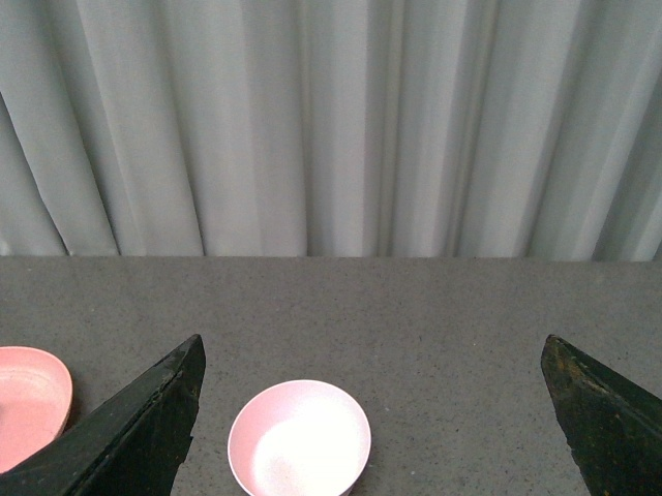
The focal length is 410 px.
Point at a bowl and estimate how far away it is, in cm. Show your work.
Pixel: (300, 436)
Opposite edges: (229, 438), (370, 438)
Size in pixels = 370 - 229 = 141 px
Real size ≈ 12.4 cm
Depth = focal length * real size / size in pixels = 410 * 12.4 / 141 = 36.1 cm
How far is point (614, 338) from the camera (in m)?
0.52
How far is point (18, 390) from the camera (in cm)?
44.4
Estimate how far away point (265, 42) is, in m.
0.51
